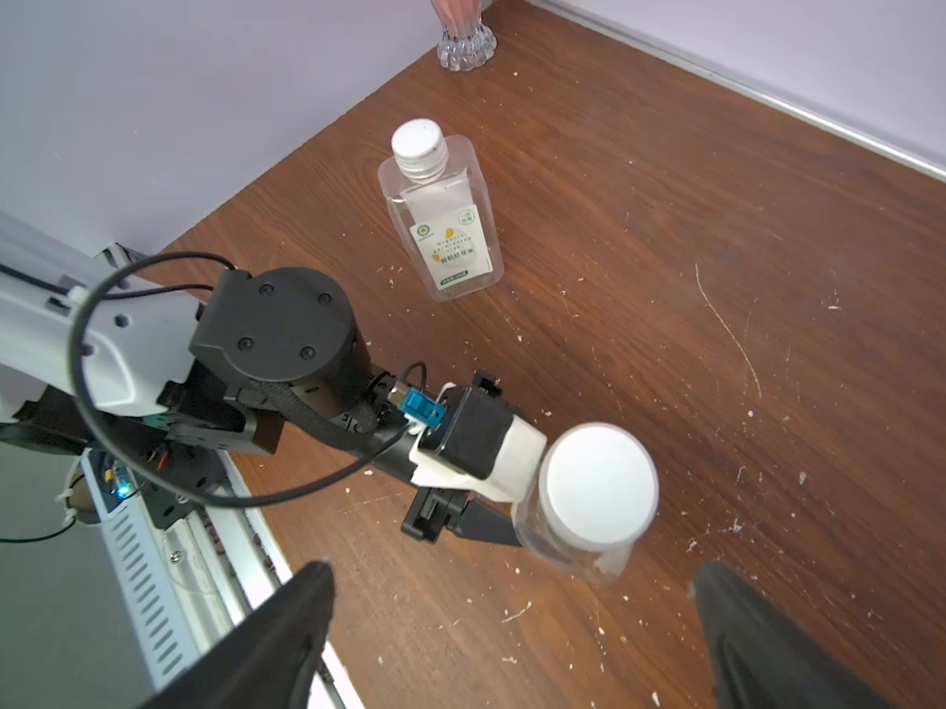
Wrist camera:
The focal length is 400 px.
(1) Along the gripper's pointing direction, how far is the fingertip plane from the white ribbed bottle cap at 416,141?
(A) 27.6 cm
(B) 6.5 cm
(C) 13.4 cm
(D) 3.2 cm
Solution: (A) 27.6 cm
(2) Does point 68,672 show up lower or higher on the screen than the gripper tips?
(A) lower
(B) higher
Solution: (A) lower
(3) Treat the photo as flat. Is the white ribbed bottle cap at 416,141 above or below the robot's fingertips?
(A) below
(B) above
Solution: (B) above
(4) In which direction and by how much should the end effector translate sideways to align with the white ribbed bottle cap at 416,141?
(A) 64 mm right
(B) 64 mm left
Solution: (B) 64 mm left
